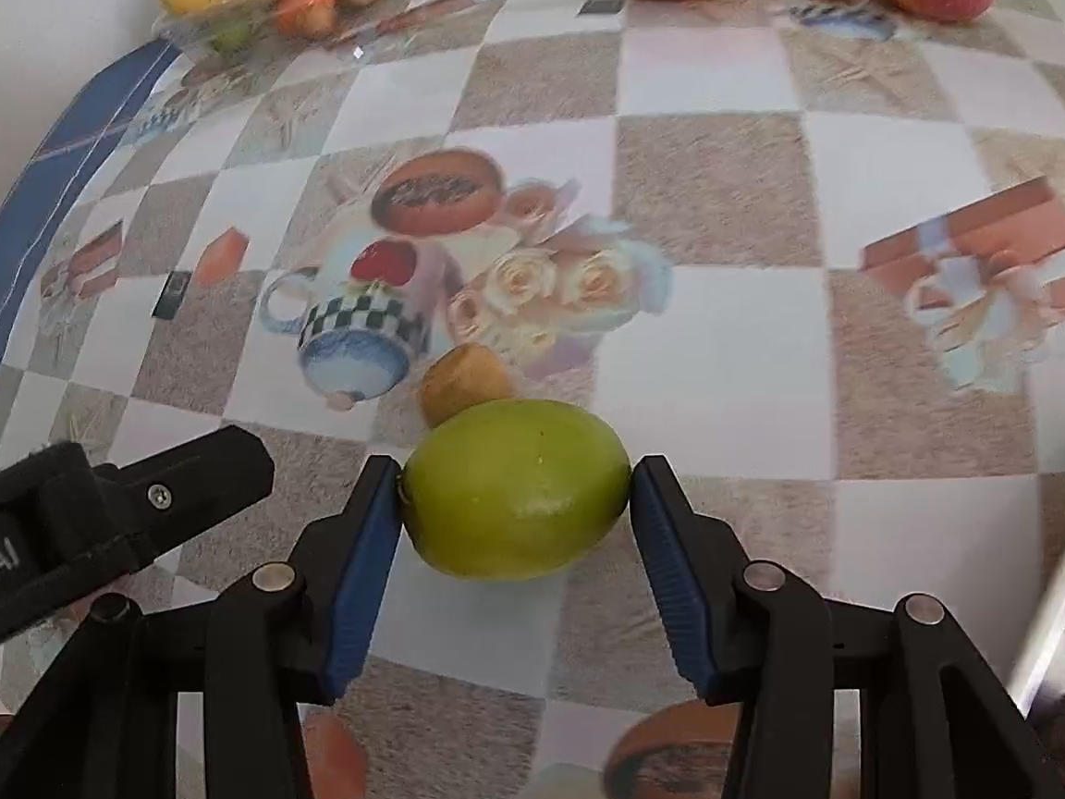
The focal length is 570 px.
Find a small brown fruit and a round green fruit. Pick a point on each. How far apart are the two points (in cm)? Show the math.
Small brown fruit: at (466, 385), depth ≈ 14.1 cm
Round green fruit: at (515, 489), depth ≈ 10.4 cm
Difference in the image plane ≈ 2.0 cm
Depth difference = 14.1 - 10.4 = 3.7 cm
Straight-line distance = √(difference in the image plane² + depth difference²) = √(2.0² + 3.7²) = 4.2 cm
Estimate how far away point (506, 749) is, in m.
0.11
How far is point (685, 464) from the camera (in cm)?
13.4
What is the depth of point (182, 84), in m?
0.35
